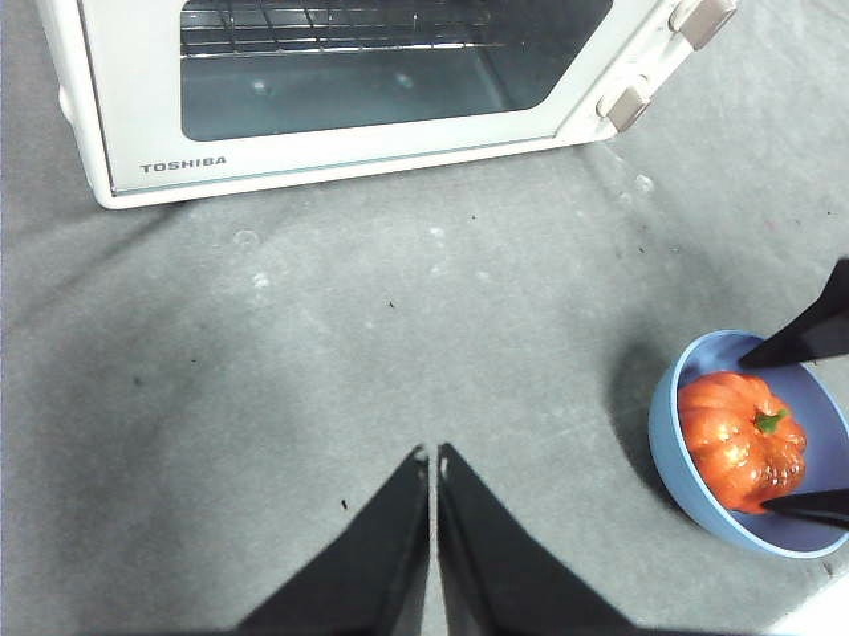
Which is in closer range of the fingertips, the steamer or the pumpkin? Answer: The pumpkin.
By how much, and which way, is the bowl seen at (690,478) off to the side of the gripper? Answer: Right: 0.139 m.
Based on the hand-eye camera, up or down to aim at the bowl? Answer: Down.
Is the bowl still farther away than 0.3 m along the line the tool tip is pointing? Answer: Nope.
